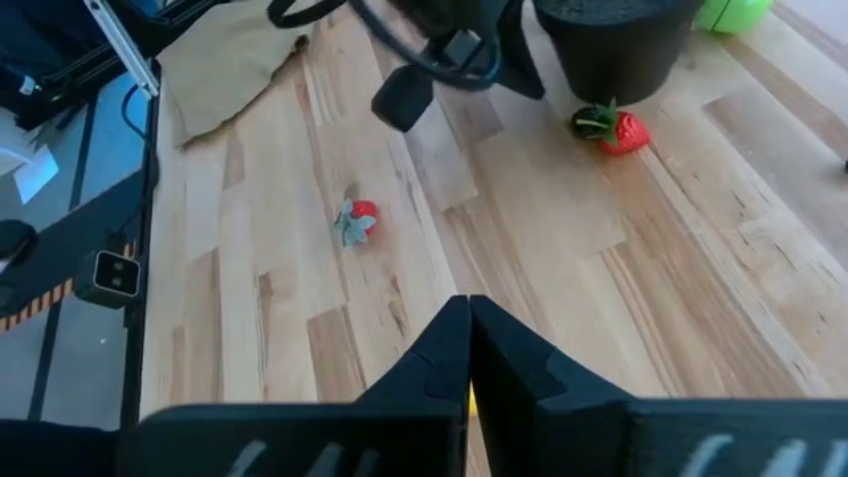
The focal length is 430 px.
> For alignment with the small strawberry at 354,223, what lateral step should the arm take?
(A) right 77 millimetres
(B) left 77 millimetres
B
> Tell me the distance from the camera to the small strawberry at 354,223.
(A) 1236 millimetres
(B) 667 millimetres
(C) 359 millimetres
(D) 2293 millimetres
C
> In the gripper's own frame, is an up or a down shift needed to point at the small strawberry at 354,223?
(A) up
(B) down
B
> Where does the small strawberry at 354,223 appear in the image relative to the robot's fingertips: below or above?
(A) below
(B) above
B
